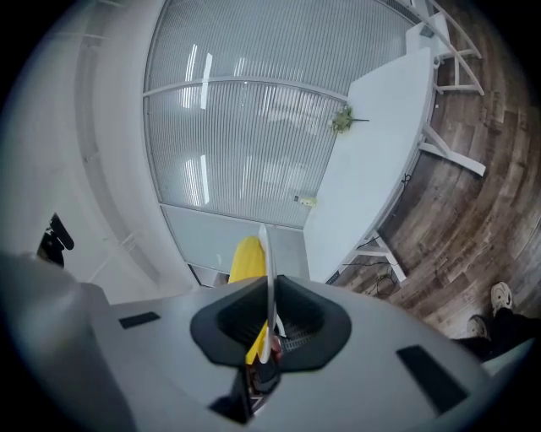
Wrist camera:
<question>Is the surface at x=285, y=195 farther from the camera than the surface at x=160, y=250? (Y/N)</question>
<answer>N</answer>
<question>depth of the surface at x=166, y=155</question>
<answer>86.7cm</answer>
<question>Estimate the real-world distance between the surface at x=198, y=284 and the surface at x=160, y=250.</question>
<answer>108.1cm</answer>
<question>How far away does the surface at x=337, y=105 sit from the point where this was shot?</question>
<answer>61.5cm</answer>
<question>From the camera, how far is the surface at x=301, y=327?</question>
<answer>6.9cm</answer>
<question>How far is the surface at x=324, y=228 from the surface at x=285, y=195?</question>
<answer>42.0cm</answer>
<question>Which one is less deep in the scene, the surface at x=324, y=228 or the surface at x=198, y=284?</question>
<answer>the surface at x=324, y=228</answer>
<question>How far from the surface at x=337, y=105 is the surface at x=301, y=327?</question>
<answer>102.4cm</answer>
